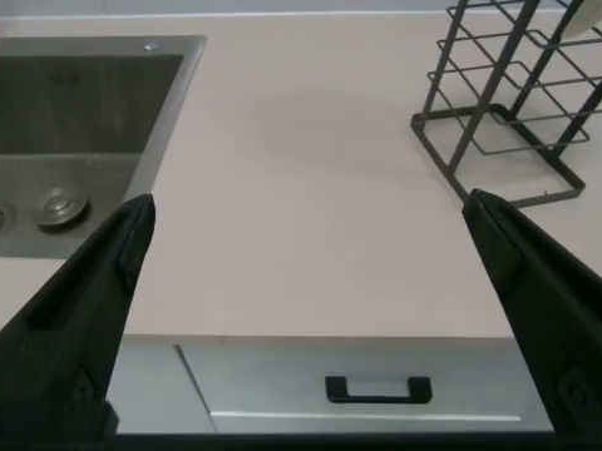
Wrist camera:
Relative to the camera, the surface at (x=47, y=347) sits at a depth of 0.069 m.
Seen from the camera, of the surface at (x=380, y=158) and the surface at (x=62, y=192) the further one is the surface at (x=62, y=192).
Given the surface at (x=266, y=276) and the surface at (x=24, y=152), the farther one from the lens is the surface at (x=24, y=152).
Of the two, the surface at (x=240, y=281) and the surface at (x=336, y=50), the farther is the surface at (x=336, y=50).
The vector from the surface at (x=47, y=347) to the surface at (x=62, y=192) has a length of 0.619 m.
